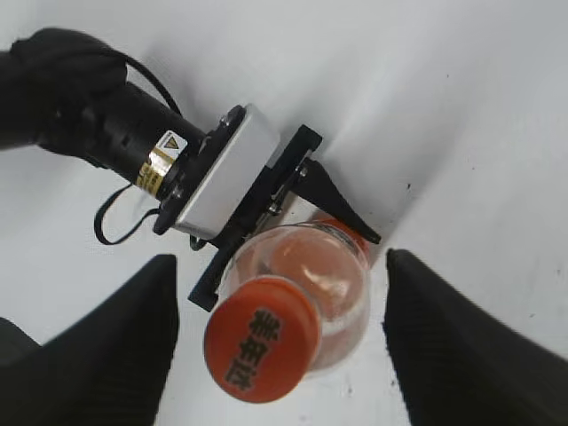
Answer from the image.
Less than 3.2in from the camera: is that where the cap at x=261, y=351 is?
no
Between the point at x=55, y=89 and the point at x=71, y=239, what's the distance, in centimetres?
18.0cm
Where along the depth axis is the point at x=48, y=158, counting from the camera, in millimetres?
403mm
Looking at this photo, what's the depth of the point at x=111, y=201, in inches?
13.4in
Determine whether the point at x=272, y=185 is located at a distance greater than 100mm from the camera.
yes
